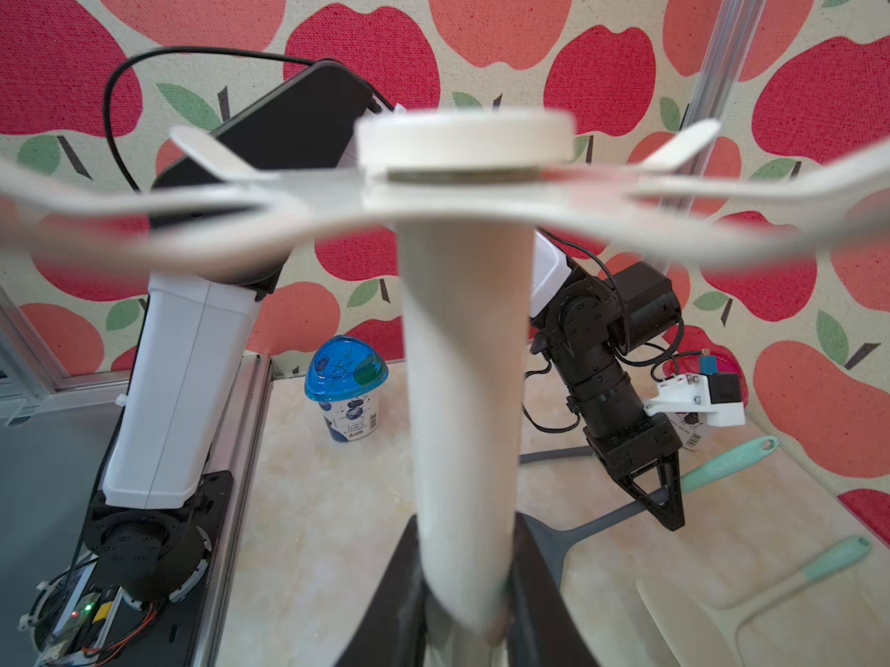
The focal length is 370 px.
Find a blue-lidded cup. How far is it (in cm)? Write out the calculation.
Pixel: (350, 371)
Edge pixels: (333, 438), (354, 338)
Span in pixels = sqrt((354 - 333)^2 + (438 - 338)^2) = 102 px
Real span: about 12.7 cm
Depth = focal length * real span / span in pixels = 370 * 12.7 / 102 = 46.1 cm
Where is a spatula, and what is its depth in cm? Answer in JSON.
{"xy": [698, 628], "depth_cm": 35.7}
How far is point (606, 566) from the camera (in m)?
0.398
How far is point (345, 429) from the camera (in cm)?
48.8
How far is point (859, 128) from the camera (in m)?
0.445
